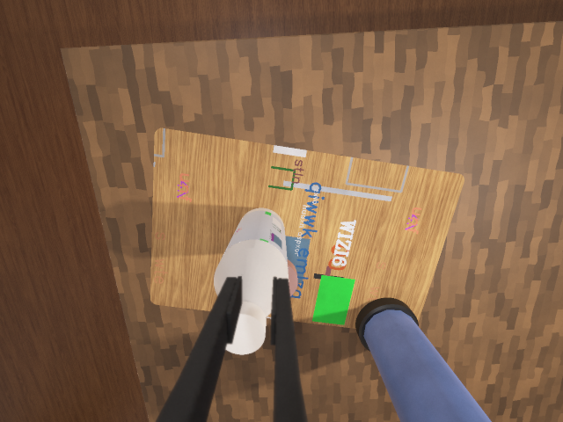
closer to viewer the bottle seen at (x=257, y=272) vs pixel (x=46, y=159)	the bottle seen at (x=257, y=272)
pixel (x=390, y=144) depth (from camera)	330 millimetres
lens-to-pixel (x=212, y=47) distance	300 millimetres
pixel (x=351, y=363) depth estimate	415 millimetres
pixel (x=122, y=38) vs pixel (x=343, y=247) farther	pixel (x=122, y=38)
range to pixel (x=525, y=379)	428 millimetres
